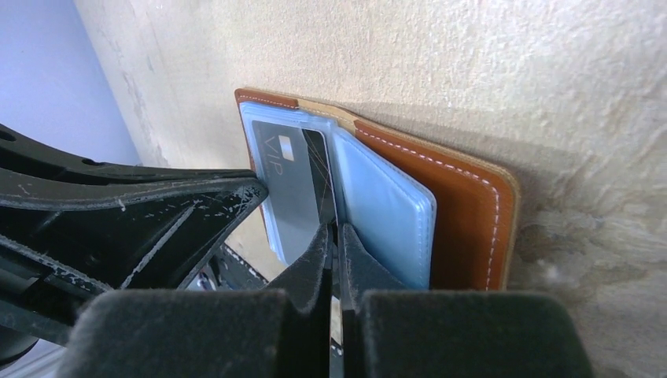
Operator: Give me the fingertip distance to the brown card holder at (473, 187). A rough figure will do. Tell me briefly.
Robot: About 3 inches from the brown card holder.
